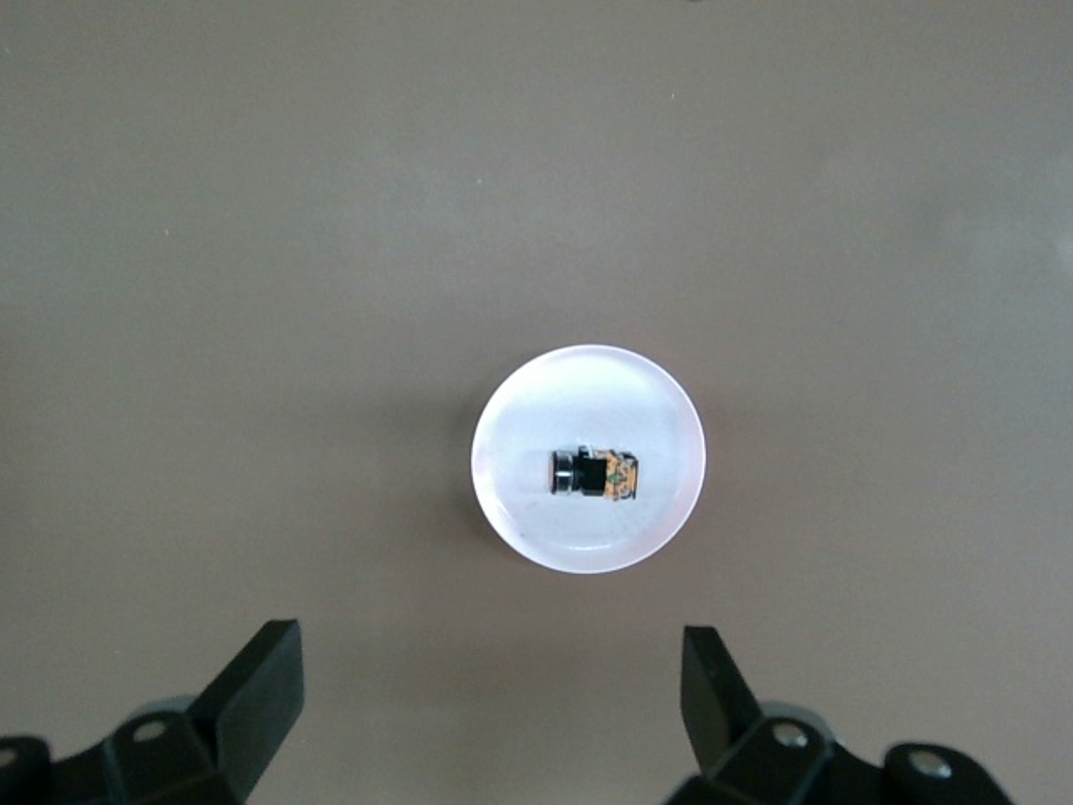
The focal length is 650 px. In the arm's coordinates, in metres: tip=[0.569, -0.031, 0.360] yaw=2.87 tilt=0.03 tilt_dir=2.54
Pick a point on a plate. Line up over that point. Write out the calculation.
Plate: pixel (590, 394)
Going straight down, the gripper lands at: (509, 423)
Gap right in the picture: about 0.065 m
Gap up in the picture: about 0.022 m
Picture right, in the arm's axes = (cos(yaw), sin(yaw)) = (cos(2.87), sin(2.87)) = (-0.963, 0.268)
Picture up, in the arm's axes = (-sin(yaw), cos(yaw)) = (-0.268, -0.963)
Move = gap right * picture right + gap up * picture up = 0.065 * (-0.963, 0.268) + 0.022 * (-0.268, -0.963) = (-0.068, -0.004) m
Target = tip + move = (0.569, -0.031) + (-0.068, -0.004) = (0.501, -0.035) m
Length of the move = sqrt((-0.068)^2 + (-0.004)^2) = 0.068 m
Lined up before the move (within 0.02 m)? 0.068 >= 0.02, so no
